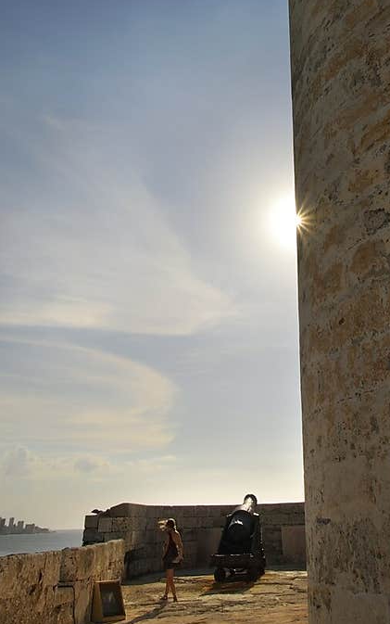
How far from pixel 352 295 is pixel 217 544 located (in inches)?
456

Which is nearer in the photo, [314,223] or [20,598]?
[314,223]

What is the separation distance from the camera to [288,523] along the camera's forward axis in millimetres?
14742

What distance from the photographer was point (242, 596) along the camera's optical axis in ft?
33.8

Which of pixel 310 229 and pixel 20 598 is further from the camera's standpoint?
pixel 20 598

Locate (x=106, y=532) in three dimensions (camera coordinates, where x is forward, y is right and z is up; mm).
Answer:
(13337, -1701, -4248)

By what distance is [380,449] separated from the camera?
417 cm

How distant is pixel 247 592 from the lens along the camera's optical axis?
420 inches

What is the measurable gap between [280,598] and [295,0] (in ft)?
28.5

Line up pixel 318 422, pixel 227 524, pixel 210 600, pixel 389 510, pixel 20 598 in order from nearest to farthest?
1. pixel 389 510
2. pixel 318 422
3. pixel 20 598
4. pixel 210 600
5. pixel 227 524

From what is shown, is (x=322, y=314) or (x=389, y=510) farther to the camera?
(x=322, y=314)

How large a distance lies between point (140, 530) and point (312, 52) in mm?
11211

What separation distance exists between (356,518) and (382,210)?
221 cm

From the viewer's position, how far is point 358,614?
4.26 m

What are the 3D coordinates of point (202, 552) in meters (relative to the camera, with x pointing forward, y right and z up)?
(15.12, 0.28, -5.33)

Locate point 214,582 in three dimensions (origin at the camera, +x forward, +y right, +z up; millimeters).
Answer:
(12073, 450, -4769)

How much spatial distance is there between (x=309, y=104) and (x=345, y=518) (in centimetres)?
384

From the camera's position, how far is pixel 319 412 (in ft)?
16.5

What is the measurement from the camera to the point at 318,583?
4891 millimetres

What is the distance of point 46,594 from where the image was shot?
26.9 feet

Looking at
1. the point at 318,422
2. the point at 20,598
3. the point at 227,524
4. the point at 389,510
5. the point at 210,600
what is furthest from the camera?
the point at 227,524

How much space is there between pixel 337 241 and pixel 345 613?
2.65 m

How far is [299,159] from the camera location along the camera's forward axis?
19.6ft
